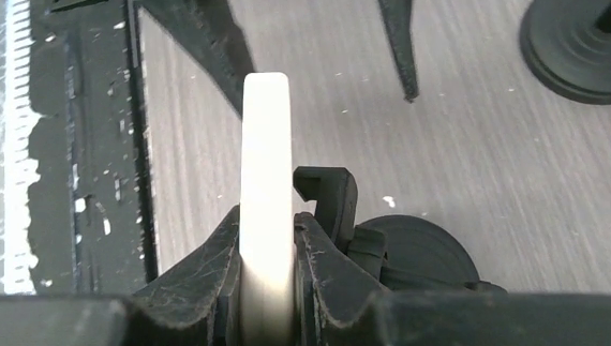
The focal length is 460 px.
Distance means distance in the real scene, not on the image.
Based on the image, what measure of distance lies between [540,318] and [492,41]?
0.397m

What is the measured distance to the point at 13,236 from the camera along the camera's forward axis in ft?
1.284

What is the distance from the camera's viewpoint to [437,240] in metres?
0.326

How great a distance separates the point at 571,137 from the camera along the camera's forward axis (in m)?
0.359

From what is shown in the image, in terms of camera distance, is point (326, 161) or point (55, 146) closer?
point (326, 161)

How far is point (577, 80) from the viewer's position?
0.354 metres

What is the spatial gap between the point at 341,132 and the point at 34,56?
31.3cm

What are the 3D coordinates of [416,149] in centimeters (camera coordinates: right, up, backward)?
(8.7, 1.9, -37.1)

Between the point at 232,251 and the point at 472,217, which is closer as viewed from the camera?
the point at 232,251

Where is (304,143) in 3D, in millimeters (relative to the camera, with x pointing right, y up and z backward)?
(-1, 25, -385)

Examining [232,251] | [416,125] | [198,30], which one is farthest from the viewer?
[416,125]

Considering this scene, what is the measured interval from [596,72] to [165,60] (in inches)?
13.97

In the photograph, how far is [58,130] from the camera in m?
0.415

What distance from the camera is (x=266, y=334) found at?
0.323ft

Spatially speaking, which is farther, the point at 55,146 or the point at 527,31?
the point at 55,146

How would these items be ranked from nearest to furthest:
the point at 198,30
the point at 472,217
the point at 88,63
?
the point at 198,30 → the point at 472,217 → the point at 88,63

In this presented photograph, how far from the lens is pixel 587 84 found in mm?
352

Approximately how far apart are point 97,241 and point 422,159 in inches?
10.92

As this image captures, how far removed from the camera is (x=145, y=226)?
15.21 inches

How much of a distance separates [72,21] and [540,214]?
45.5 centimetres

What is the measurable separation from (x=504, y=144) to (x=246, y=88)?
0.298m

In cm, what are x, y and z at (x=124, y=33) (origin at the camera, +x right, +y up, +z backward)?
(-17.5, 13.5, -43.8)

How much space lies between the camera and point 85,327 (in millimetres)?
36
